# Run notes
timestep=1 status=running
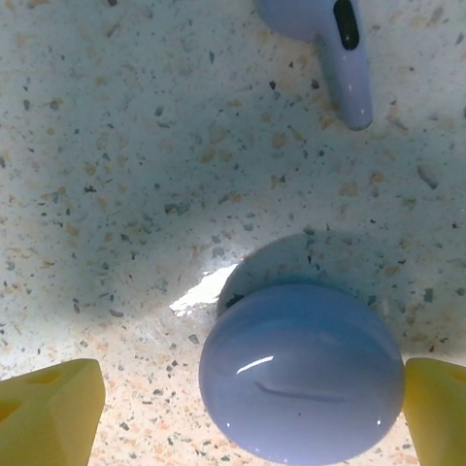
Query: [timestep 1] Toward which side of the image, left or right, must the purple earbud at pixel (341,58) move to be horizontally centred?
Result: Left.
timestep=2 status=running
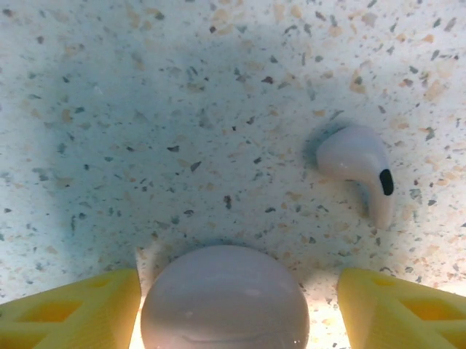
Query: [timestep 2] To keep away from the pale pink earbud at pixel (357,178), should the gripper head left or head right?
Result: Left.
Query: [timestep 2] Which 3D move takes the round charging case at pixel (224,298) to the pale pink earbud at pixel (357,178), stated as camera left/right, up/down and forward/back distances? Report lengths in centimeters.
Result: Right 3.4 cm / up 3.1 cm / back 0.1 cm.
